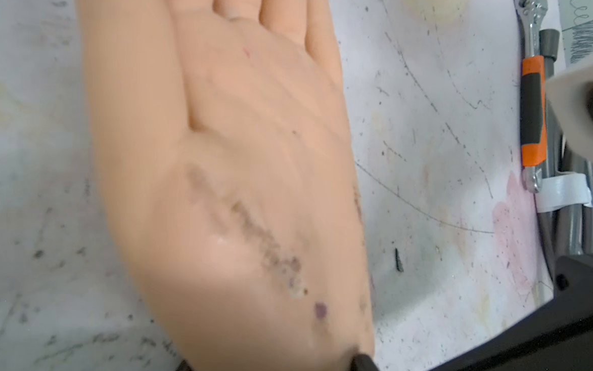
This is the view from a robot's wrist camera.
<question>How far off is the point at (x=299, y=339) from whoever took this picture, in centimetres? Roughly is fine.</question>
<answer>7 centimetres</answer>
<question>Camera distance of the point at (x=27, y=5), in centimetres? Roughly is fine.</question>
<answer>7 centimetres</answer>
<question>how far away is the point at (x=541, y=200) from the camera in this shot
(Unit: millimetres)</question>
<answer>312 millimetres</answer>
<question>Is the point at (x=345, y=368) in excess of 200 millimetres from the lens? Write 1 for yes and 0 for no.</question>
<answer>0</answer>
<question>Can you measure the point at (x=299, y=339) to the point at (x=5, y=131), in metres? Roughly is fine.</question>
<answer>0.08 metres</answer>
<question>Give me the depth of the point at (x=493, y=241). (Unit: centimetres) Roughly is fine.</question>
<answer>25 centimetres</answer>
